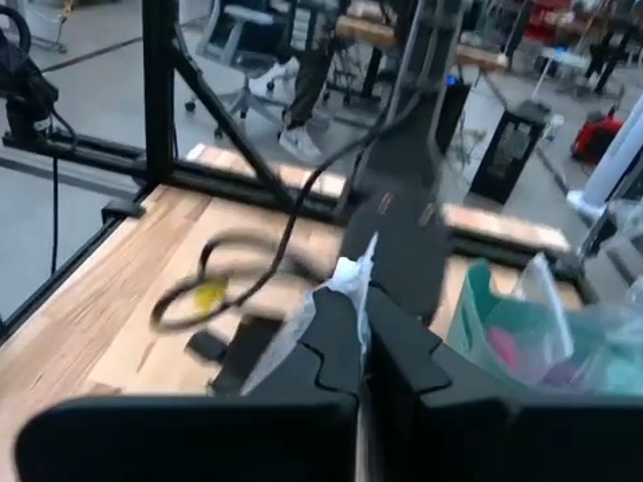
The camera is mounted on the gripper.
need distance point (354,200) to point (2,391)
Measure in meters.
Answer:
approximately 0.373 m
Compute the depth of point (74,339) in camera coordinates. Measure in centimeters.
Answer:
approximately 45.9 cm
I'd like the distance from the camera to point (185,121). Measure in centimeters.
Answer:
approximately 264.7 cm
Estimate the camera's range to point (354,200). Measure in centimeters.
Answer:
approximately 32.3 cm
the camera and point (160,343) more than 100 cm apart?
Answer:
no
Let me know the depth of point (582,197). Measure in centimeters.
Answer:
approximately 275.2 cm
